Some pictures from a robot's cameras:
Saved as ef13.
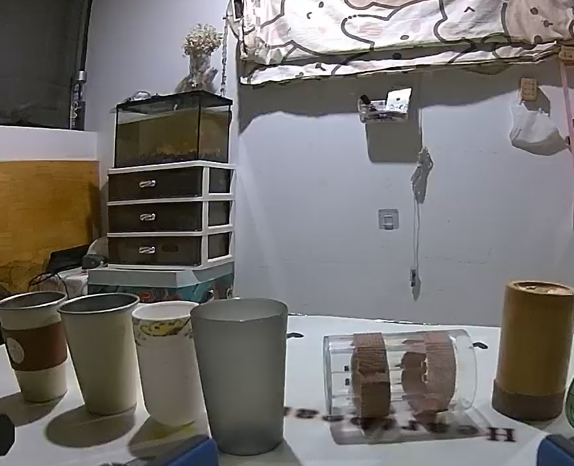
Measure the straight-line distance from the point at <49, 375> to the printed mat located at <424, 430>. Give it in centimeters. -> 36.7 centimeters.
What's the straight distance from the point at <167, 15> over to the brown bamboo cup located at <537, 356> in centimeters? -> 155.3 centimeters.
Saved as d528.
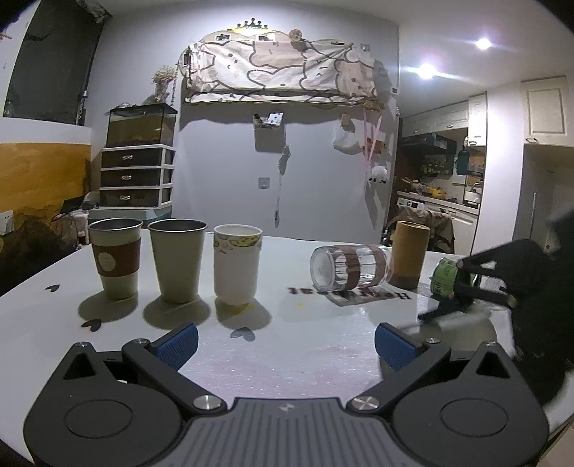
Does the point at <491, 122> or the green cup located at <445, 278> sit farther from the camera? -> The point at <491, 122>.
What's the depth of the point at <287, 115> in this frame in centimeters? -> 114.4 centimeters.
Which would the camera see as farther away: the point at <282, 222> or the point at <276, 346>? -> The point at <282, 222>.
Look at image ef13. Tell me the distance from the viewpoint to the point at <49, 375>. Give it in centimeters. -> 44.5 centimeters.
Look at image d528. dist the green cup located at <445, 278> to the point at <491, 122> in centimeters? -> 202.8 centimeters.
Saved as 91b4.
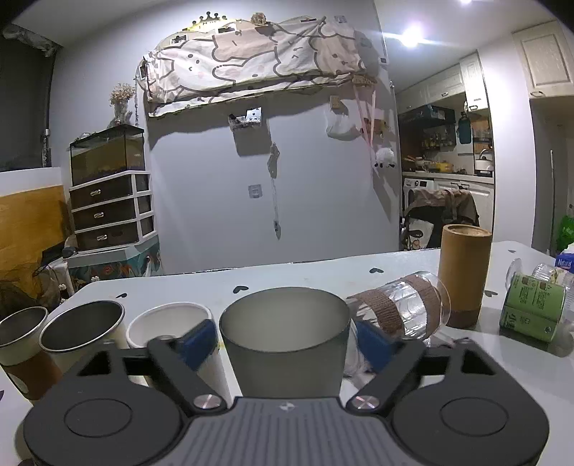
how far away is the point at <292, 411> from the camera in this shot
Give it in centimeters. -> 5.8 centimeters.
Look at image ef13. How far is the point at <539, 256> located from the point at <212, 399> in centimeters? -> 106.7 centimeters.
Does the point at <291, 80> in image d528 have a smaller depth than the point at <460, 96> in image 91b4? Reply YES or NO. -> YES.
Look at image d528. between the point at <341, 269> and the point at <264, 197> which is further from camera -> The point at <264, 197>.
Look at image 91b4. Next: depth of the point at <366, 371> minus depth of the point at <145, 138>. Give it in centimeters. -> -72.4 centimeters.
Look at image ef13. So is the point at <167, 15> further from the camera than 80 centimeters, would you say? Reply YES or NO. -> YES.
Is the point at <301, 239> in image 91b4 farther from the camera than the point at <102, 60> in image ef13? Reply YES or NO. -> NO.
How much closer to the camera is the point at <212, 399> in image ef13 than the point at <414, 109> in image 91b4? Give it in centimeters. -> 204.6 centimeters.
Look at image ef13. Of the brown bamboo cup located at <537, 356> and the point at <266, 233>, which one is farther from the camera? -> The point at <266, 233>.
